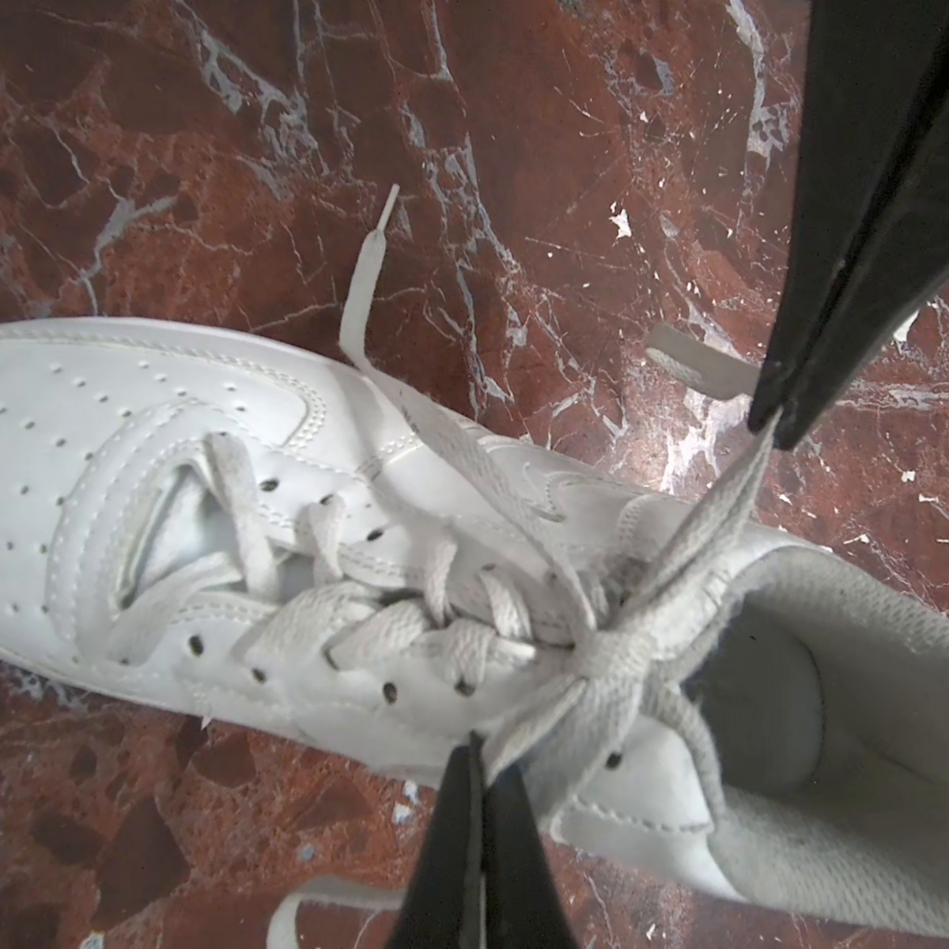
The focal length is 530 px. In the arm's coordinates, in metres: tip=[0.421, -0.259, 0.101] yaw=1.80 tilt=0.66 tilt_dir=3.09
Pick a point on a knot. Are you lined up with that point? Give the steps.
Knot: pixel (606, 656)
Where the gripper would land if lowered straight down: (423, 677)
Gap right in the picture ~ 0.016 m
Gap up in the picture ~ 0.022 m
Picture right, in the arm's axes = (cos(yaw), sin(yaw)) = (cos(1.80), sin(1.80)) = (-0.227, 0.974)
Picture up, in the arm's axes = (-sin(yaw), cos(yaw)) = (-0.974, -0.227)
Move = gap right * picture right + gap up * picture up = 0.016 * (-0.227, 0.974) + 0.022 * (-0.974, -0.227) = (-0.025, 0.011) m
Goal = tip + move = (0.421, -0.259) + (-0.025, 0.011) = (0.396, -0.248) m
Length of the move = sqrt((-0.025)**2 + 0.011**2) = 0.027 m
Lined up (within 0.02 m)? 0.027 >= 0.02, so no
